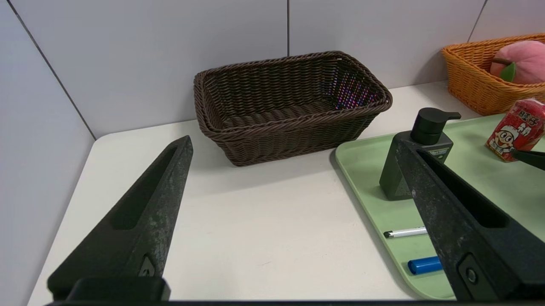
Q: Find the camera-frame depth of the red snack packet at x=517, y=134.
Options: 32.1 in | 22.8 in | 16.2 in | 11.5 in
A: 16.2 in
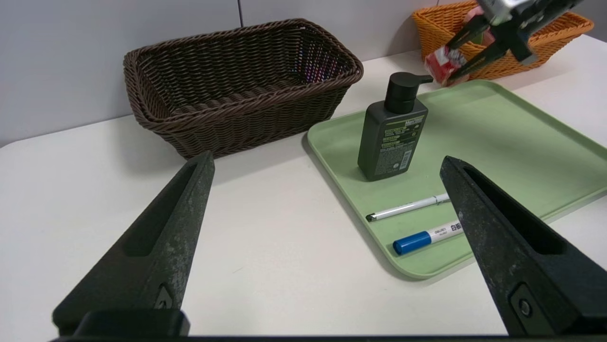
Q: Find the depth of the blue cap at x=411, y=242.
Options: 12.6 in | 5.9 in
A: 12.6 in
